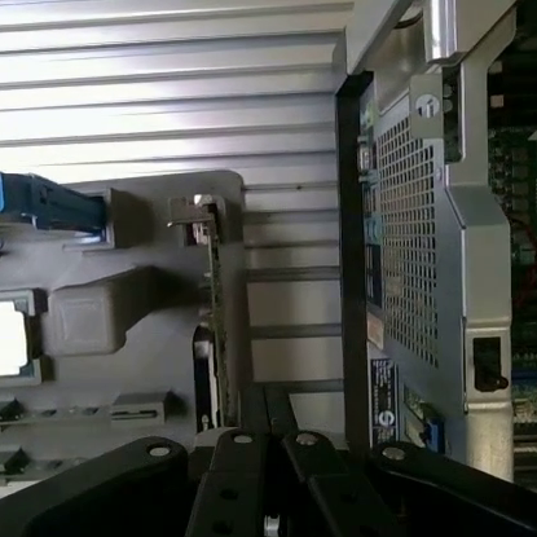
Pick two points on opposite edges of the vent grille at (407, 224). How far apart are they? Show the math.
Actual size ≈ 11.1 cm
Opposite edges: (403, 119), (414, 352)
Size in pixels = sqrt((414 - 403)^2 + (352 - 119)^2) = 233 px
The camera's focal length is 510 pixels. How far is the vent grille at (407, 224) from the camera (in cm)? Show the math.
Depth = focal length * actual size / size in pixels = 510 * 11.1 / 233 = 24.3 cm
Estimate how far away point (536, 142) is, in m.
0.320
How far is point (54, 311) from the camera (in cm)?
21.1
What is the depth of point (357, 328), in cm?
33.5
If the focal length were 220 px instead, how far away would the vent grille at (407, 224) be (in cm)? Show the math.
Depth = focal length * actual size / size in pixels = 220 * 11.1 / 233 = 10.5 cm
